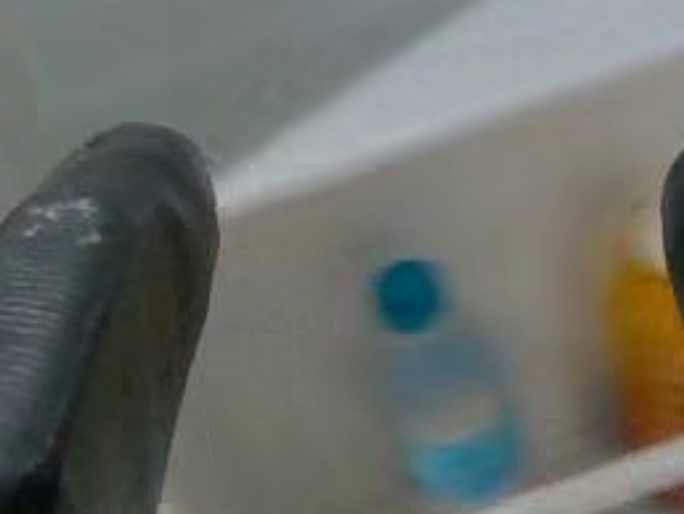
Depth reading at pixel (592, 435), in millimeters? Number only. Answer: 536
Which of these is closer to the viewer: the blue-capped bottle at (444, 388) or pixel (375, 72)? Answer: pixel (375, 72)
Give the depth of pixel (184, 311) relative to the camera. Use millimeters. Number only. Answer: 93
Range to pixel (316, 14), in millimeters? Number only. Answer: 354
Going by depth from the camera, is pixel (54, 200) the nearer one relative to pixel (581, 22)? Answer: Yes.
Checking: how far is pixel (324, 181) from my camera right now, in millimeters? Number only. Answer: 337
